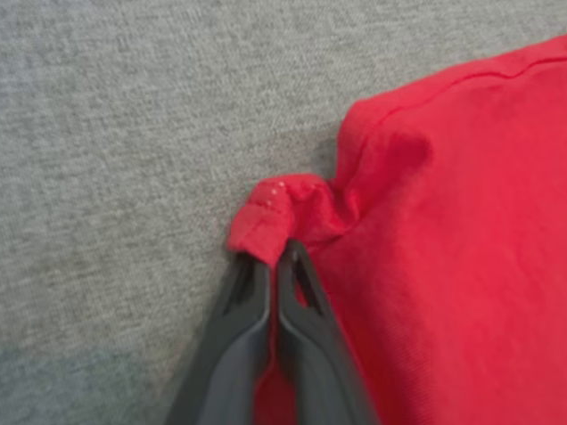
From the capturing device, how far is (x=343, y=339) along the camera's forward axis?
0.245 ft

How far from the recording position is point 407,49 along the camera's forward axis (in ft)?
0.402

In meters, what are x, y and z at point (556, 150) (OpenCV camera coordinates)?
(0.078, -0.018, 0.128)

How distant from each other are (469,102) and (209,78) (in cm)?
6.9

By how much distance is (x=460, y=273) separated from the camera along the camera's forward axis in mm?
102

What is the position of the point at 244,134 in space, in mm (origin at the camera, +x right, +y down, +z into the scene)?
(-9, -17, 97)

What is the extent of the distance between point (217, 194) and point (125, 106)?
0.088ft

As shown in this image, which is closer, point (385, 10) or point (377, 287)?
point (377, 287)

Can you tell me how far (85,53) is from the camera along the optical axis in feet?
0.297

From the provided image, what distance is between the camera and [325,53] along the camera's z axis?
11.2 cm

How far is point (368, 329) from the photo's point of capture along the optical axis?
89mm

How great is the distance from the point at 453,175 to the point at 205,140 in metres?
0.060

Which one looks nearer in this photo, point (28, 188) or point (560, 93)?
point (28, 188)

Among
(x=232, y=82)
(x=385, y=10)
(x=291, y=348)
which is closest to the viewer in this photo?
(x=291, y=348)

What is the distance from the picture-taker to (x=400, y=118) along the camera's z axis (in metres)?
0.105

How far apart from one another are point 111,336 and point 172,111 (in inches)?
1.88

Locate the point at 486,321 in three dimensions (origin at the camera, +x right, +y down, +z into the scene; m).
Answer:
(0.046, 0.025, 0.101)

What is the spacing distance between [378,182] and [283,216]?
0.086 ft

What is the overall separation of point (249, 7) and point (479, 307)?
91mm

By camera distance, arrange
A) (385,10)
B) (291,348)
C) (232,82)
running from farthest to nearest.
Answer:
(385,10) → (232,82) → (291,348)

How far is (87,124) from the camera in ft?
0.280

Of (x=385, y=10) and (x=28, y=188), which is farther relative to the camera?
(x=385, y=10)

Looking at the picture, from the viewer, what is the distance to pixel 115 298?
0.077m
